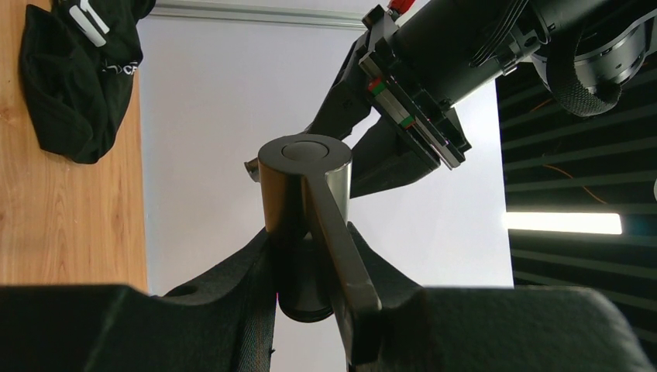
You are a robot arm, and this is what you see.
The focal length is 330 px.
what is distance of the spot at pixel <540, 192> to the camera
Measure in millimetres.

2098mm

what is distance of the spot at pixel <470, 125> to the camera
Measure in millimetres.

917mm

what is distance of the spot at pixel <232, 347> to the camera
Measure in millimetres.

63mm

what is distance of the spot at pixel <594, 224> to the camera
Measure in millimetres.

1767mm

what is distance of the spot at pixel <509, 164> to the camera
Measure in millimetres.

2319mm

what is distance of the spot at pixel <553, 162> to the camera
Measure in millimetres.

2009mm

